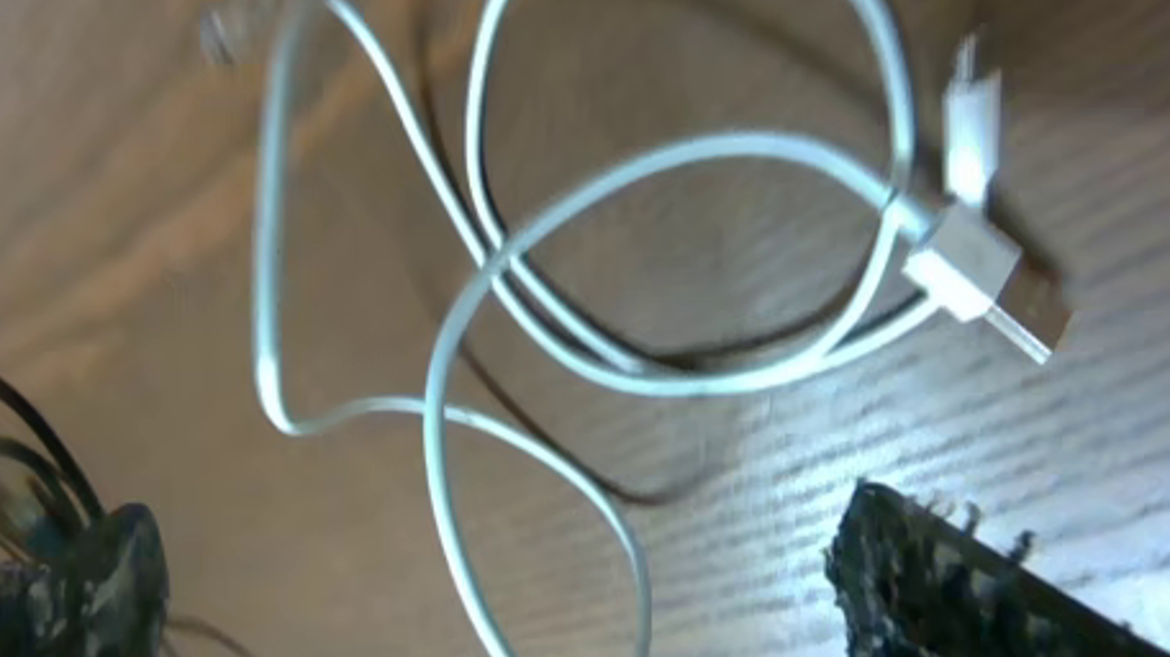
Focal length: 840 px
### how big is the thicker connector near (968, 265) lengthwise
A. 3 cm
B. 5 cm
A.

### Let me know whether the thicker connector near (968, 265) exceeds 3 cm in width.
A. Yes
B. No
B.

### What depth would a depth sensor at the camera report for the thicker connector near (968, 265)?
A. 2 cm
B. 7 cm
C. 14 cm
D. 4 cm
C.

